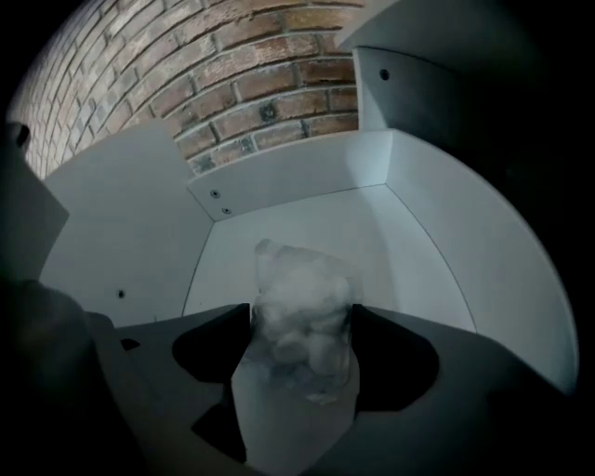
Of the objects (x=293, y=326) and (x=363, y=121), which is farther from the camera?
(x=363, y=121)

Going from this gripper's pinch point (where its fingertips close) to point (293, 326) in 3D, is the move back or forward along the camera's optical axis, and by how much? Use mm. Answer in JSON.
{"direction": "back", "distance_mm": 30}

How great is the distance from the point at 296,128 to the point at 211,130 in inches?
7.15

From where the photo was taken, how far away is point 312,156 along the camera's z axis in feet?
0.516

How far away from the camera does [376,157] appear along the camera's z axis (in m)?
0.157

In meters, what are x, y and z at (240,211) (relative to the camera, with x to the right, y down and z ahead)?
(-0.091, -0.041, 0.211)

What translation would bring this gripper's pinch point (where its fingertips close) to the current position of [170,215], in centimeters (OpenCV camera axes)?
(-15.4, -8.2, 3.5)

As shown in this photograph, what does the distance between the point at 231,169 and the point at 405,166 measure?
0.212 m

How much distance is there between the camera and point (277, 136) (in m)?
0.262

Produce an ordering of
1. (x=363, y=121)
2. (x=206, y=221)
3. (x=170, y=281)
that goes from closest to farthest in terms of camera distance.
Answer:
1. (x=170, y=281)
2. (x=363, y=121)
3. (x=206, y=221)

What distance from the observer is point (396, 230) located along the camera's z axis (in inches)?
5.00

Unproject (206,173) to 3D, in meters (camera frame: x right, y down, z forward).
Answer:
(-0.123, -0.087, 0.162)

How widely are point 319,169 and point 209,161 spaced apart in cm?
27.9

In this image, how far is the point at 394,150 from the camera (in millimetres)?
140

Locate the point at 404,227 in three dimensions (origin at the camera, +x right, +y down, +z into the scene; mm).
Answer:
(111, -11, 126)

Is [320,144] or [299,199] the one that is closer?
[320,144]

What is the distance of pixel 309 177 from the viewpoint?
6.92 inches

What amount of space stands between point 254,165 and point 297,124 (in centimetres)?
17.8

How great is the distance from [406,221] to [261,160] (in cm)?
18.1

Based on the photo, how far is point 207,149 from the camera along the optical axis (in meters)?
0.258

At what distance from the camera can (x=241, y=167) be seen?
161 millimetres

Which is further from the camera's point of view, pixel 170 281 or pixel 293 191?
pixel 293 191

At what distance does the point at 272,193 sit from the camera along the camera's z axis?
19.2 centimetres

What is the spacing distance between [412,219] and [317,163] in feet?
0.424

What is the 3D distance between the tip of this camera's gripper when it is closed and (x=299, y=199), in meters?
0.143

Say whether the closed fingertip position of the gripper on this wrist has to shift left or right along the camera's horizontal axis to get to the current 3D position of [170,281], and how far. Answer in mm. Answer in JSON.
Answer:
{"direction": "left", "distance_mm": 139}

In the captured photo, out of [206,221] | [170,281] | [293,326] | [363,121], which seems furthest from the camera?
[206,221]
